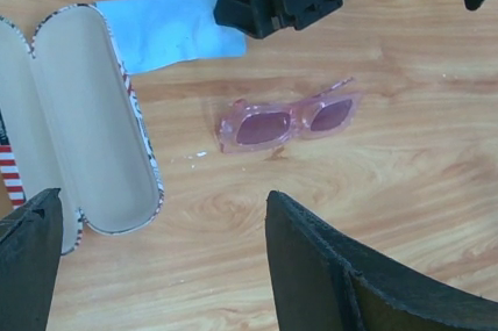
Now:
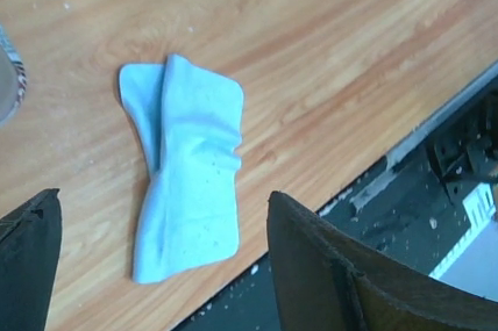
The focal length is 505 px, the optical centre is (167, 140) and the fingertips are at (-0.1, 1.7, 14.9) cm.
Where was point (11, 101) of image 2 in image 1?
[149, 215]
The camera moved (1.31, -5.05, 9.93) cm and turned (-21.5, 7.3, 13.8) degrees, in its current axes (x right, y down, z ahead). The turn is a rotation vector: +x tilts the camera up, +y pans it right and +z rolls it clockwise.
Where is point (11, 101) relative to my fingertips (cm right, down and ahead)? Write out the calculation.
Match in image 1: (149, 215)
Lens distortion: small
Corrected for the turn = (149, 215) rotated by (21.5, -7.3, -13.8) degrees = (79, 35)
Shift in x = 79 − 11 = 68 px
Pixels from centre = 79 − 167 = -88 px
Depth = (focal length × move right − pixels from centre × move ahead) / shift = (505 × 1.31 − (-88) × 9.93) / 68 = (661.55 − (-873.84)) / 68 = 1535.39 / 68 = 22.6 cm
Right of the camera = (x − centre x) × depth / focal length = (11 − 167) × 22.6 / 505 = -7.0 cm
Down from the camera = (y − centre y) × depth / focal length = (101 − 140) × 22.6 / 505 = -1.7 cm
Offset = (right, down, depth) − fingertips = (-7.0, -1.7, 22.6) − (-0.1, 1.7, 14.9) = (-6.9, -3.4, 7.7) cm
Would the fingertips close on that exact spot? no
